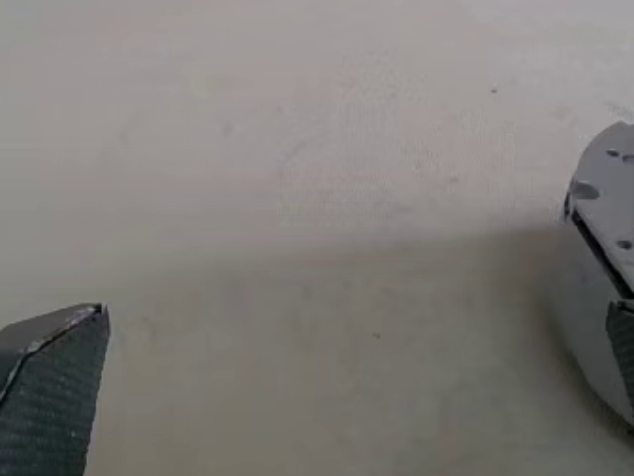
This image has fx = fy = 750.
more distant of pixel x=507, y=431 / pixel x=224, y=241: pixel x=224, y=241
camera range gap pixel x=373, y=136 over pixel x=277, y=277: 4.9 cm
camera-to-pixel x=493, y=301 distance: 17.0 cm
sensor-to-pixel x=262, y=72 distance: 24.6 cm
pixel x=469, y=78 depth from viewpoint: 25.2 cm
